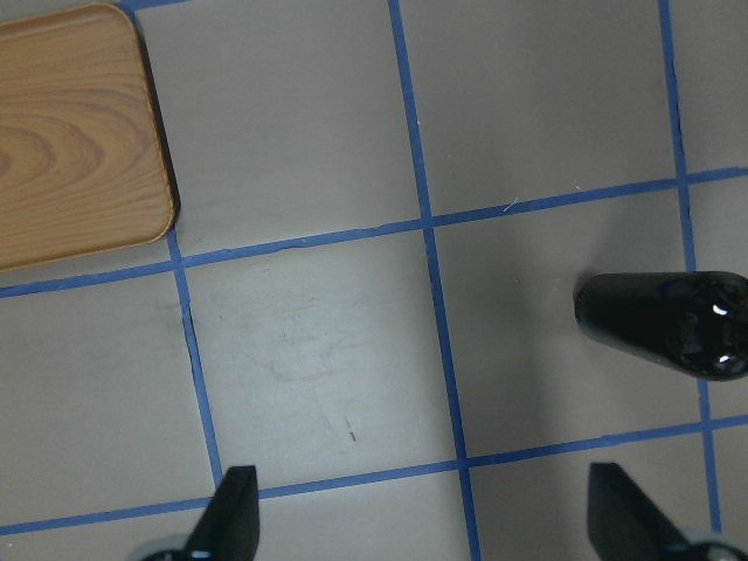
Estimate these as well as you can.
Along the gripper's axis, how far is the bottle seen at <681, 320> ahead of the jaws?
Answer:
~18.1 centimeters
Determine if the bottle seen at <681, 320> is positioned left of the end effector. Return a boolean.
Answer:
False
